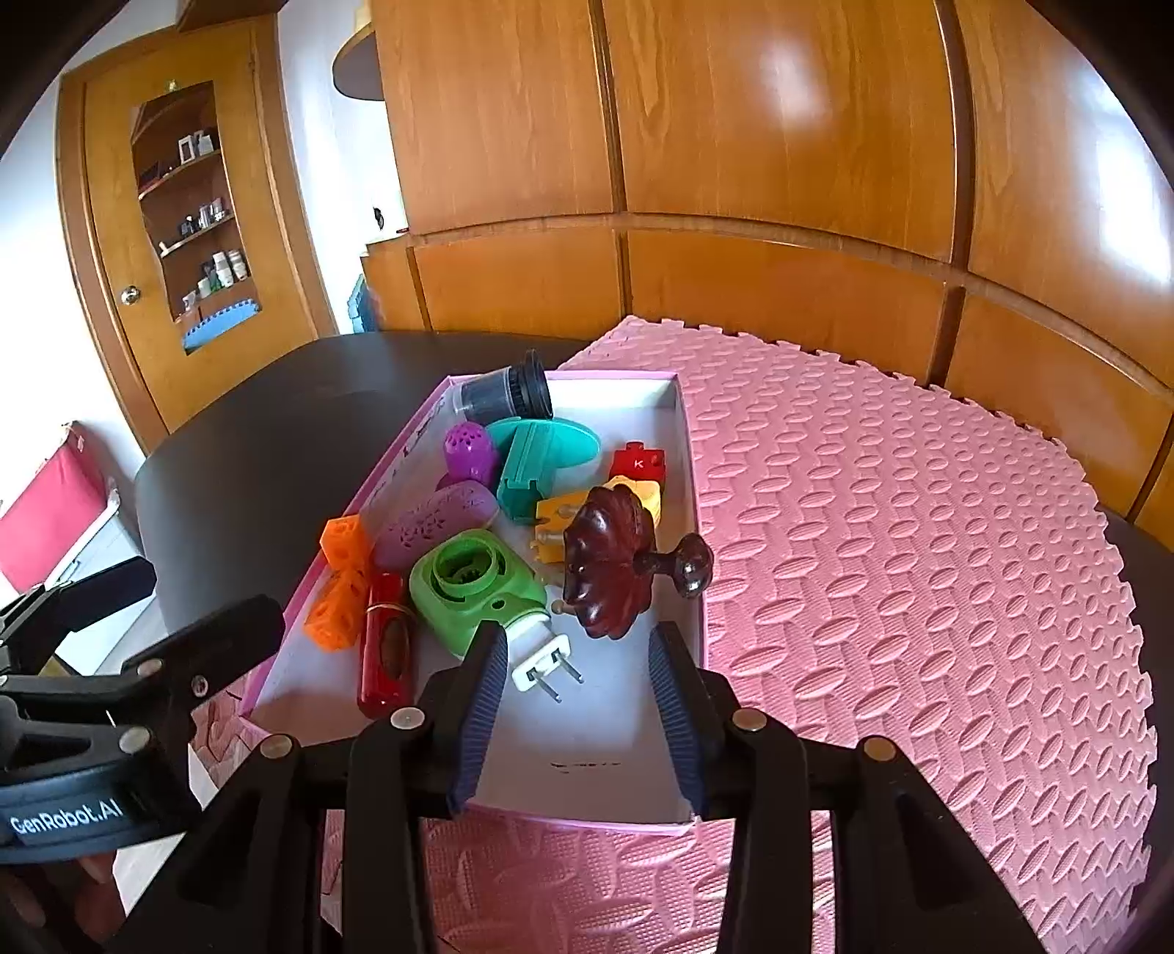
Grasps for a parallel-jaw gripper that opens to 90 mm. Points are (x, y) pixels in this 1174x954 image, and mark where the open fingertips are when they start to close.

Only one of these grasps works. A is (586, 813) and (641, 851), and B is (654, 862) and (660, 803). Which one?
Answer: B

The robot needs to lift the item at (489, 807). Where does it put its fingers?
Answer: [[564, 859], [577, 795]]

